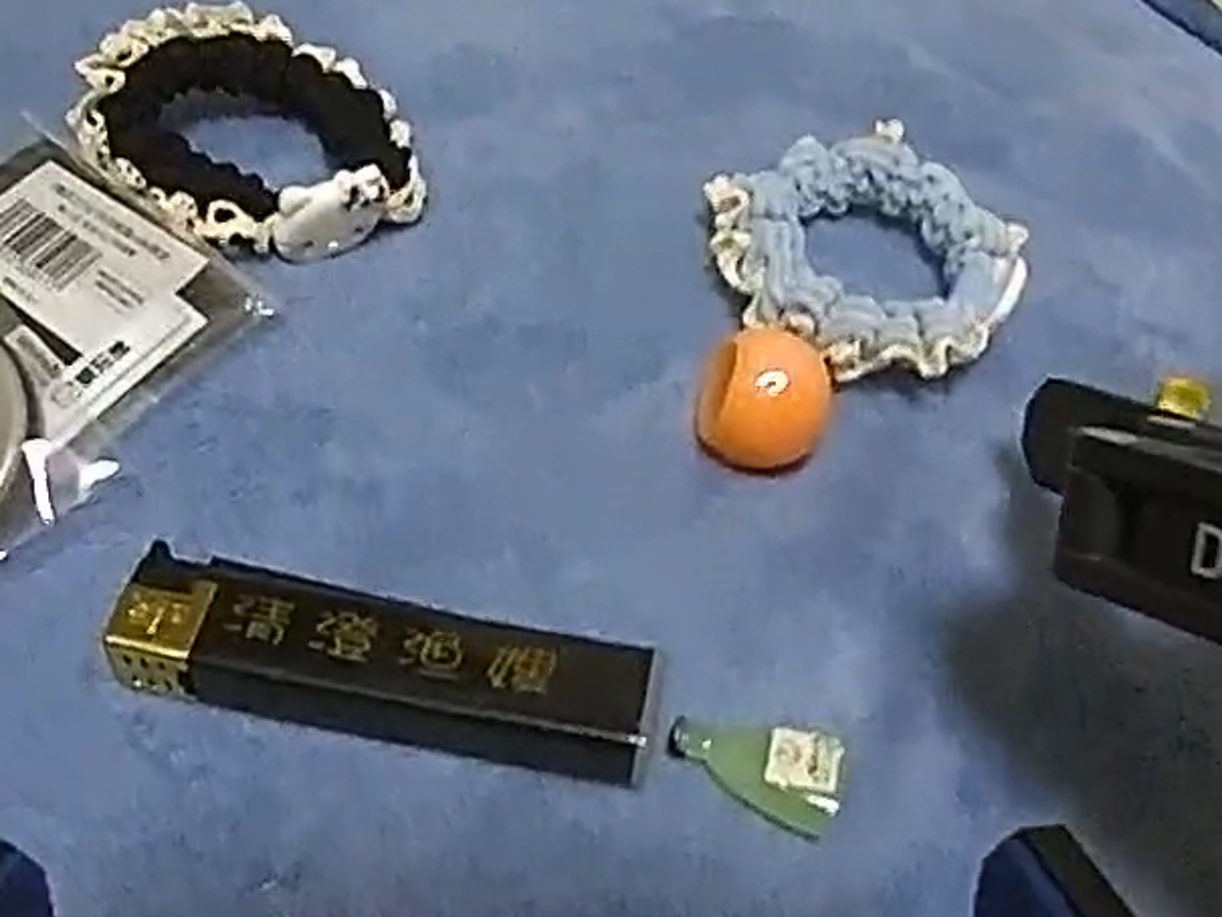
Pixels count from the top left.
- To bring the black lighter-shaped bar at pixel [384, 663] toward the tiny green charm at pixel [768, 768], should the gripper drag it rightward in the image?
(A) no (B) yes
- B
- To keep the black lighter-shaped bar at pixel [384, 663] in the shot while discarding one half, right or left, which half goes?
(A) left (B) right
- B
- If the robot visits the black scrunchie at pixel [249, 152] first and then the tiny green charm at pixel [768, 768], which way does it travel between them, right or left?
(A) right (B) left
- A
